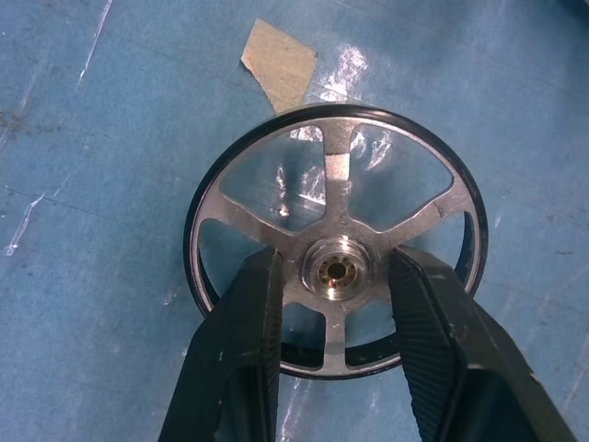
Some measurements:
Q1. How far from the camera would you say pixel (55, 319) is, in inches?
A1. 4.6 in

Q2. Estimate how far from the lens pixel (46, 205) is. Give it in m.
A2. 0.114 m

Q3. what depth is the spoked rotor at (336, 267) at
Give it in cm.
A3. 10.3 cm

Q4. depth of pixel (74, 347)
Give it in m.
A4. 0.117 m

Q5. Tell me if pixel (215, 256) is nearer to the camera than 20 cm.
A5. Yep

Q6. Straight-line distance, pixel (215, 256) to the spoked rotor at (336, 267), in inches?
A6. 1.7 in

